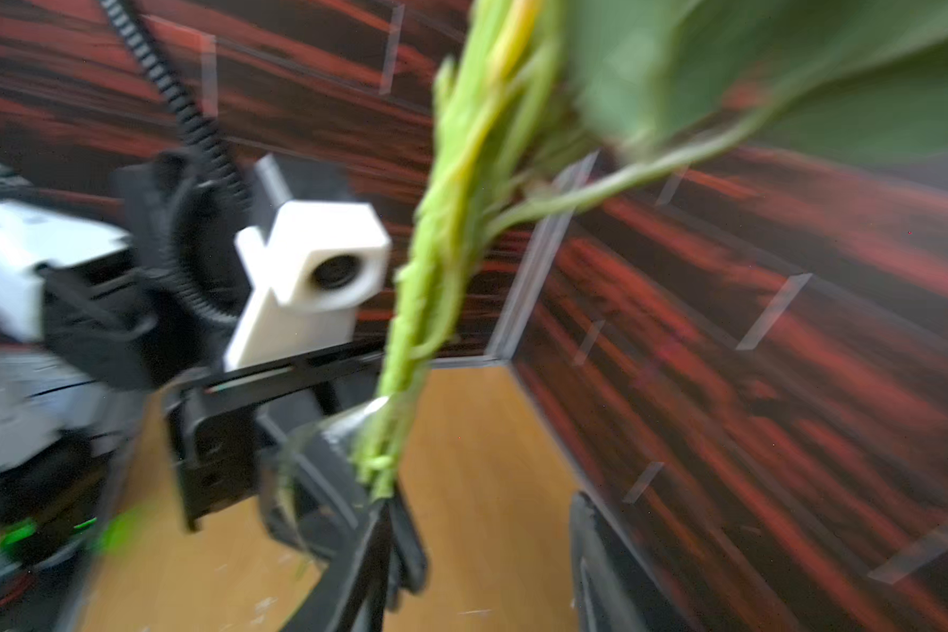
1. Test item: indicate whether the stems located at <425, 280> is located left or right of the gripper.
The stems located at <425, 280>? left.
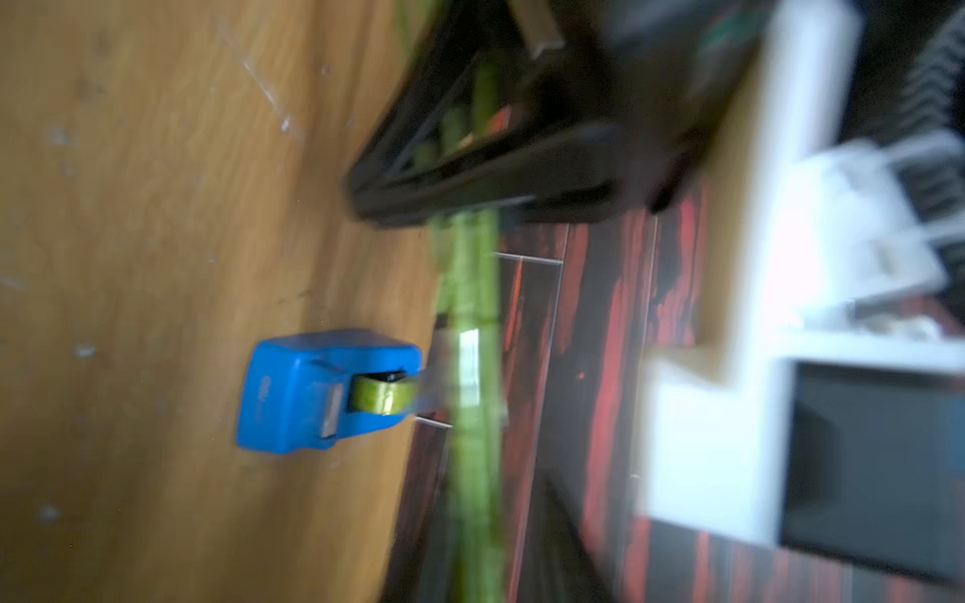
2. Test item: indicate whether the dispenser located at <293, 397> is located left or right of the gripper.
The dispenser located at <293, 397>? left.
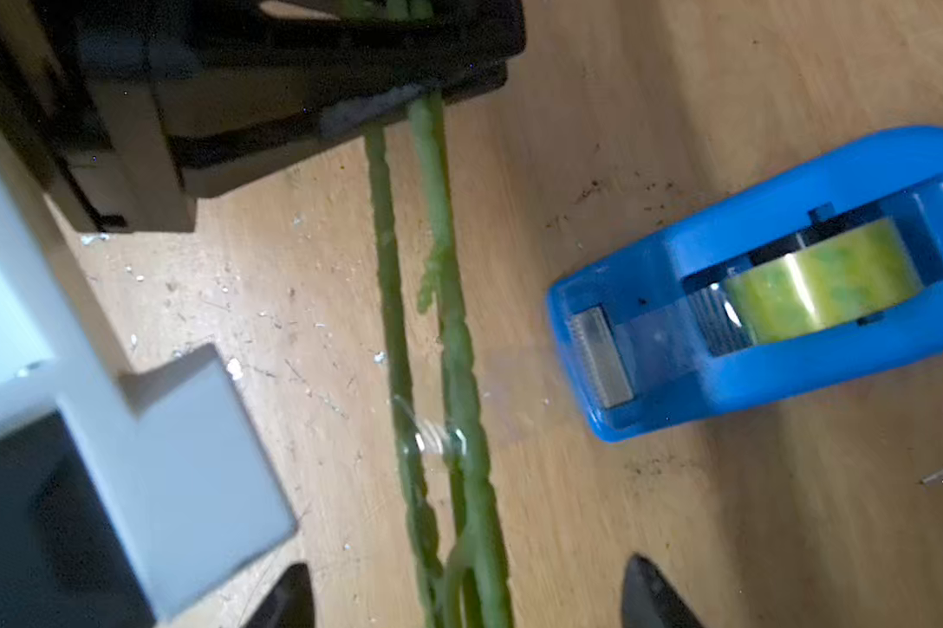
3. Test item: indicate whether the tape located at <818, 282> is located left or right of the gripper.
The tape located at <818, 282>? right.
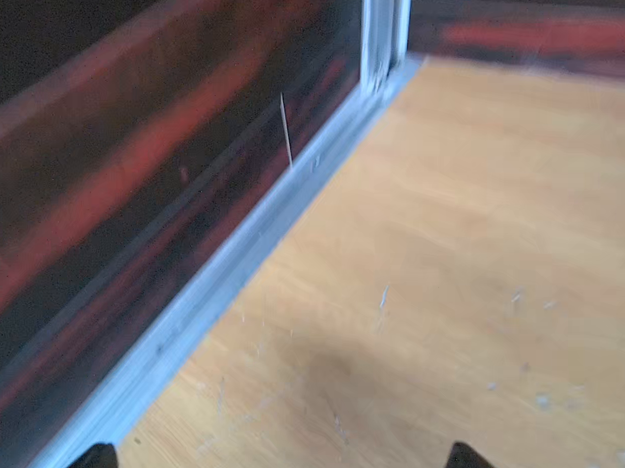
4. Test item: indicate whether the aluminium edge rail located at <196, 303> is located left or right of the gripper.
The aluminium edge rail located at <196, 303>? left.
